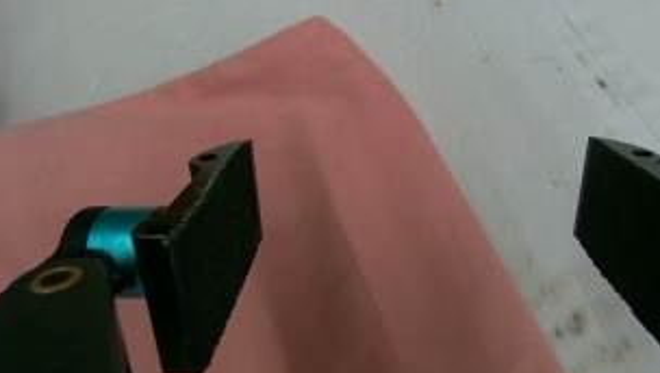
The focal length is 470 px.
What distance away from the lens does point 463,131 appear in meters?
0.160

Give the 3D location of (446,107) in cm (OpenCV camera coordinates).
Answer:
(4.1, -2.8, 16.4)

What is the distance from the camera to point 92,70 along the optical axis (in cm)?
18.9

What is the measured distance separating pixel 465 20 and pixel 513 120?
0.154 feet

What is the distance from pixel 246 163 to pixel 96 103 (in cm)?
11.0

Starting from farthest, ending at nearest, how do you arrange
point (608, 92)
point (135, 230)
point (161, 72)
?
1. point (161, 72)
2. point (608, 92)
3. point (135, 230)

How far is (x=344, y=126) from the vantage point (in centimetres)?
16.6

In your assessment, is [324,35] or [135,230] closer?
[135,230]

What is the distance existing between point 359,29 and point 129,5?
0.317ft

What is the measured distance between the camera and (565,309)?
0.134m

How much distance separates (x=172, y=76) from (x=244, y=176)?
10.1 cm

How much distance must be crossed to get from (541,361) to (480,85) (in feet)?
0.307

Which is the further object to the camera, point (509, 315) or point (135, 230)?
point (509, 315)

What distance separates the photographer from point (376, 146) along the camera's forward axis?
0.530 ft

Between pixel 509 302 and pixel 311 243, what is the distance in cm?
6.3

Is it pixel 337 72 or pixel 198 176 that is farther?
pixel 337 72

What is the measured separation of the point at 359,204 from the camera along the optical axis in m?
0.154

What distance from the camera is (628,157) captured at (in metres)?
0.084

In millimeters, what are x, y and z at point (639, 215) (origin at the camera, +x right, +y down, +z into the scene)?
(56, 5, 80)

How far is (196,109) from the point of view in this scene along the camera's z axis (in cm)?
17.5

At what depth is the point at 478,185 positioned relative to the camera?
5.98 inches

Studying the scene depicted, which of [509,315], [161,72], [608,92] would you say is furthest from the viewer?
[161,72]

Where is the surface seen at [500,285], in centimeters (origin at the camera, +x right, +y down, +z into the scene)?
(5.1, 3.0, 13.9)
